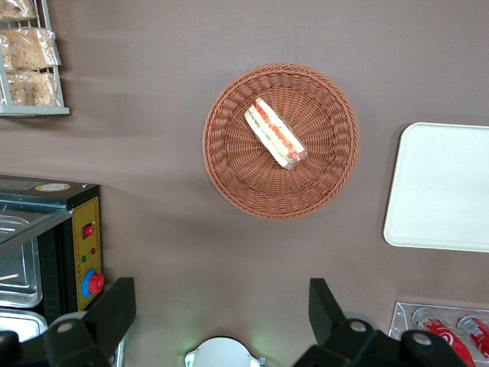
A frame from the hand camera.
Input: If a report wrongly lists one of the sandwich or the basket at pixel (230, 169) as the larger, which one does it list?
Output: the sandwich
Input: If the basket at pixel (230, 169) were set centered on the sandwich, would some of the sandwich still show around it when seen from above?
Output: no
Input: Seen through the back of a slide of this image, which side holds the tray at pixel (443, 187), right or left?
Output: left
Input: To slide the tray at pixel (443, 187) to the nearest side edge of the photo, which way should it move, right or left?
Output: right
